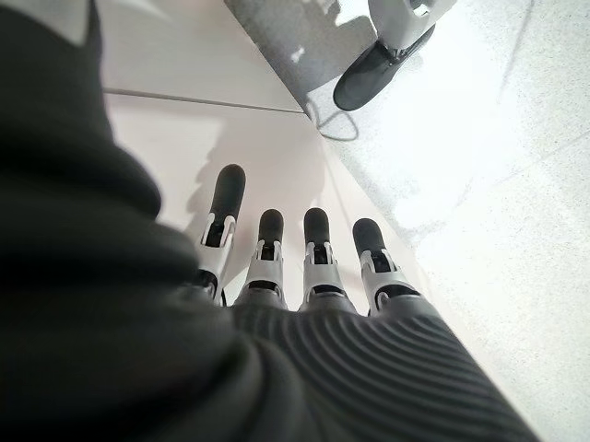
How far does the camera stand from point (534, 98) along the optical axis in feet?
1.299

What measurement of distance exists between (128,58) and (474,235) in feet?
1.783

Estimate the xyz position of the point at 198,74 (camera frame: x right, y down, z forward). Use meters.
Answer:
(-0.058, -0.120, 0.222)

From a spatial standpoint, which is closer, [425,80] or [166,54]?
[166,54]

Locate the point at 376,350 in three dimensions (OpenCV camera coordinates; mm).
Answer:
(24, 29, 62)

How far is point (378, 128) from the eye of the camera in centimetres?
46.8

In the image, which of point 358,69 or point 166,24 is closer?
point 166,24

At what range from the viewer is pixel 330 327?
67mm

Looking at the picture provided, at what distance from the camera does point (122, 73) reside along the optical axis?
0.144 m

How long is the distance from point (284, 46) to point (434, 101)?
0.265 meters

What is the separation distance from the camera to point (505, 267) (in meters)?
0.466

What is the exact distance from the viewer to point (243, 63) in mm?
350

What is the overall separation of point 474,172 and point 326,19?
0.347m

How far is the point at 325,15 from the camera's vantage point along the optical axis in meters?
0.445

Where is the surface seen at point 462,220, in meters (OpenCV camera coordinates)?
(0.327, -0.004, 0.468)

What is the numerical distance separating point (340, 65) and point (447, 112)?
0.188 meters

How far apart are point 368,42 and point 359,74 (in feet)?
0.164

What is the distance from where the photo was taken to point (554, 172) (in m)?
0.412

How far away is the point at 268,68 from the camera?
45.5cm

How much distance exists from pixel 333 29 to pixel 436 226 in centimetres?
37.7

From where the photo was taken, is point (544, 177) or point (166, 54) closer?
point (166, 54)
